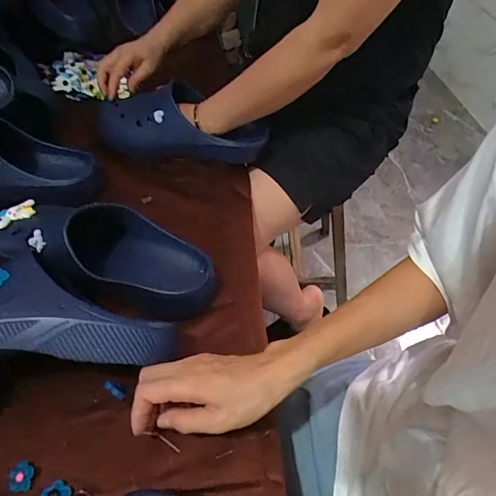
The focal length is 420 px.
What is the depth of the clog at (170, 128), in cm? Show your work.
Opposite edges: (97, 116), (268, 130)
True size ≈ 27.8 cm
Size in pixels = sqrt((268 - 97)^2 + (130 - 116)^2) = 172 px
Distance = focal length * true size / size in pixels = 420 * 27.8 / 172 = 67.9 cm
